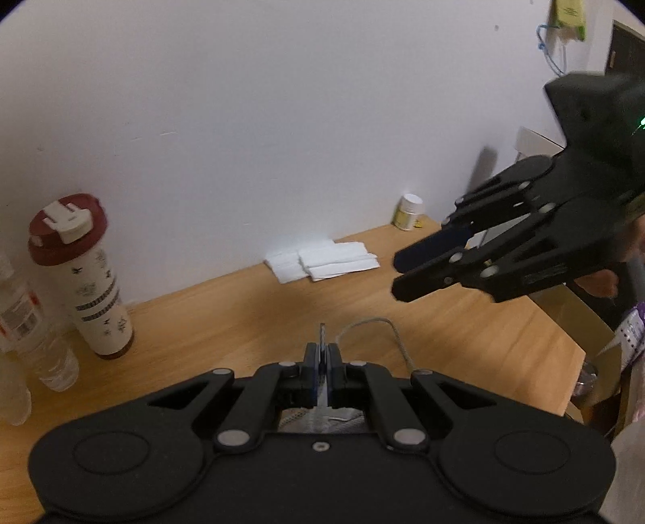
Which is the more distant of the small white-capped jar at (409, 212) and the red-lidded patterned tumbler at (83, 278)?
small white-capped jar

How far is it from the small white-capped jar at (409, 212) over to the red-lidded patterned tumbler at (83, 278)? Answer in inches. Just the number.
22.1

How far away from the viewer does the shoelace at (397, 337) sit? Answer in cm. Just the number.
40.2

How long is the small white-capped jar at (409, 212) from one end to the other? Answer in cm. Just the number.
7.8

